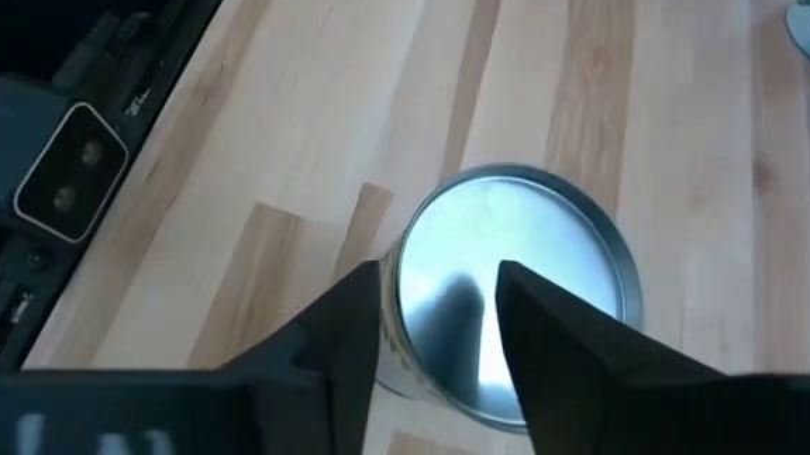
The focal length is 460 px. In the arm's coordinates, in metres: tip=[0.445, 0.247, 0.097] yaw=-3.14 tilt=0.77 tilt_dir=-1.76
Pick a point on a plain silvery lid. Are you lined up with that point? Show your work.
Plain silvery lid: at (531, 237)
Spot straight below the gripper: (442, 285)
Error right in the picture ~ 0.023 m
Error up in the picture ~ 0.013 m
Picture right, in the arm's axes = (cos(yaw), sin(yaw)) = (cos(-3.14), sin(-3.14)) = (-1.000, -0.002)
Picture up, in the arm's axes = (-sin(yaw), cos(yaw)) = (0.002, -1.000)
Move = error right * picture right + error up * picture up = 0.023 * (-1.000, -0.002) + 0.013 * (0.002, -1.000) = (-0.023, -0.013) m
Goal = tip + move = (0.445, 0.247) + (-0.023, -0.013) = (0.422, 0.234) m
Distance to move = sqrt((-0.023)**2 + (-0.013)**2) = 0.026 m
Lined up (within 0.02 m)? 0.026 >= 0.02, so no
